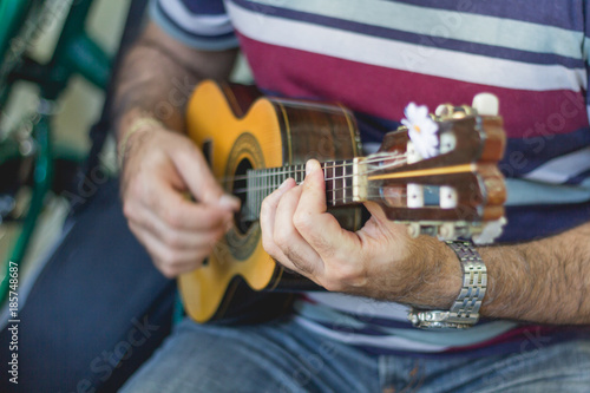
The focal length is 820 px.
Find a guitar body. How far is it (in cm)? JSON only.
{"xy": [238, 152], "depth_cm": 74.0}
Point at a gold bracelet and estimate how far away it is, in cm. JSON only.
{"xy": [135, 129], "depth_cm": 84.9}
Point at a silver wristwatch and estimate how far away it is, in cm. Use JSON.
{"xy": [465, 297], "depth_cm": 58.4}
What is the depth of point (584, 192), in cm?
69.5
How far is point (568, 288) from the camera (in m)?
0.621
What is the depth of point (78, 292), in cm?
86.7
